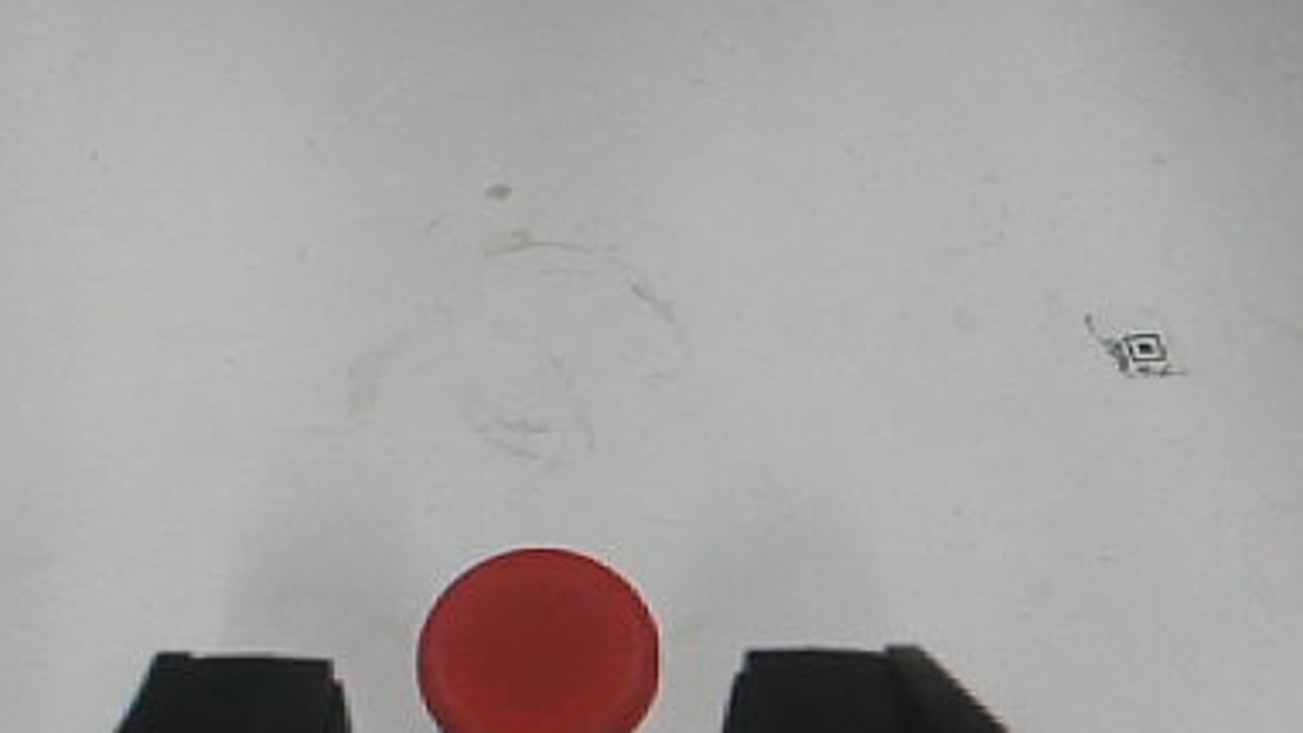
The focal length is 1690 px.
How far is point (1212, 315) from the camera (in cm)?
40.6
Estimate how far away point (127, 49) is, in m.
0.465
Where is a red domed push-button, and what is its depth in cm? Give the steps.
Pixel: (533, 649)
Opposite edges: (421, 661), (656, 661)
Size in the image = 656 - 421 = 235 px
Actual size ~ 3.7 cm
Depth = focal length * actual size / size in the image = 1690 * 3.7 / 235 = 26.6 cm
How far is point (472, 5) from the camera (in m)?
0.476
